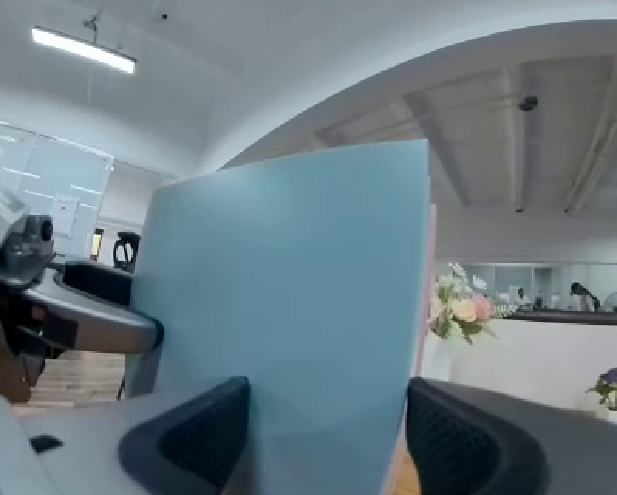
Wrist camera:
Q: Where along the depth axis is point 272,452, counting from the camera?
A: 8.2 cm
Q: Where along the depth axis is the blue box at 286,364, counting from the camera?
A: 9.1 cm
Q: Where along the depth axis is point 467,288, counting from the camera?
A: 36.2 cm
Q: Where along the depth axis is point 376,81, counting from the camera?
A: 111.6 cm
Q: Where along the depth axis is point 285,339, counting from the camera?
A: 9.4 cm
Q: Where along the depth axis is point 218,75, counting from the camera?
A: 255.6 cm
